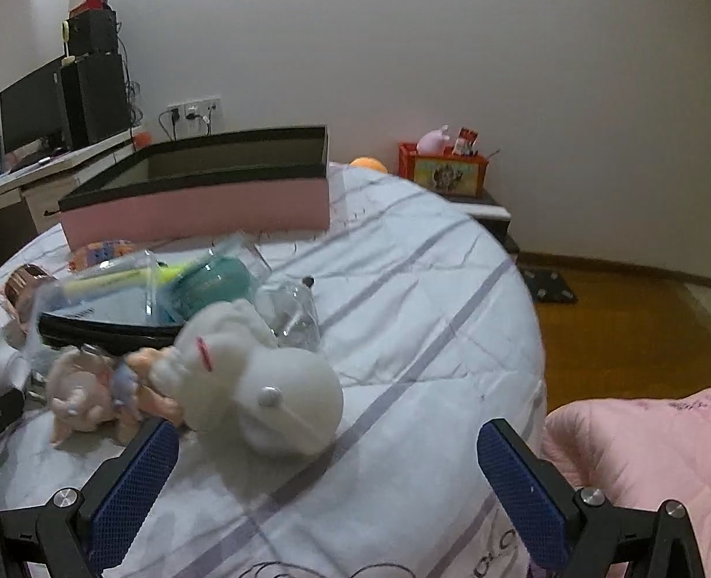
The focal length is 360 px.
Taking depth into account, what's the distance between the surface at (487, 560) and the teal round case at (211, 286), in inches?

7.1

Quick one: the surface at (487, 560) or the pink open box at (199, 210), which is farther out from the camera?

pink open box at (199, 210)

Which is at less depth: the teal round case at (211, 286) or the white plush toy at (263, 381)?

white plush toy

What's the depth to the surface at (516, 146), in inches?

55.1

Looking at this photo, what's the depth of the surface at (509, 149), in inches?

55.4

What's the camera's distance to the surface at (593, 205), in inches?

60.6

